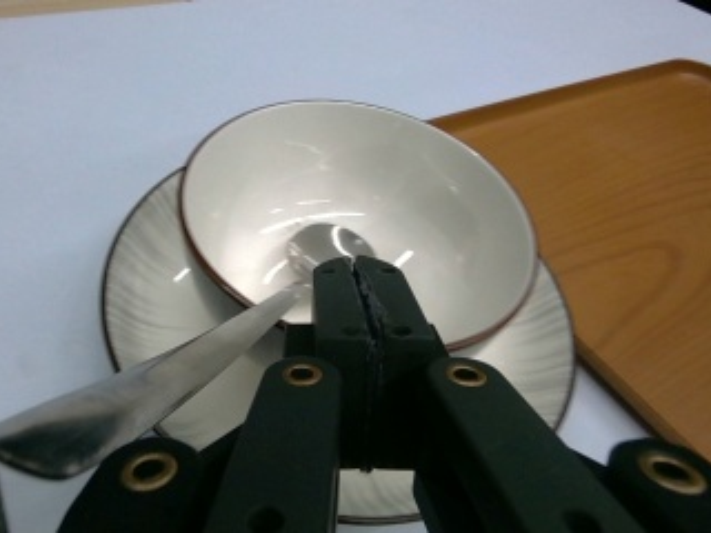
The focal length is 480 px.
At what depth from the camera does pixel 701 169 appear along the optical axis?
0.35 m

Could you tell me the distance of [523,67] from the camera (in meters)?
0.42

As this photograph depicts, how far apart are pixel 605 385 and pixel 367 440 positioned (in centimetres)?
16.9

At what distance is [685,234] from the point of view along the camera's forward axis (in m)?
0.30

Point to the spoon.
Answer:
[174, 371]

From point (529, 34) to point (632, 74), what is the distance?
0.339 ft

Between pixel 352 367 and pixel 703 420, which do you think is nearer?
pixel 352 367

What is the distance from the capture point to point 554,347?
0.19 meters

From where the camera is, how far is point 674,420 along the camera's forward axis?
0.21m

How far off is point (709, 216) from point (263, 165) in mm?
286

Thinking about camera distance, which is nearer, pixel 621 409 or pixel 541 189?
pixel 621 409

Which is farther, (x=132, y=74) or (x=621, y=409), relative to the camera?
(x=132, y=74)

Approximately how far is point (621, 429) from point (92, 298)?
0.22 metres

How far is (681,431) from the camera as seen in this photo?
0.20m

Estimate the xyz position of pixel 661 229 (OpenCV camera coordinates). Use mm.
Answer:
(176, -21, 296)

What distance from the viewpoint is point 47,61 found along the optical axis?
0.980 feet

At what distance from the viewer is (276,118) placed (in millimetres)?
176

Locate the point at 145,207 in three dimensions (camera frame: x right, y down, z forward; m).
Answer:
(-0.084, -0.023, 0.184)
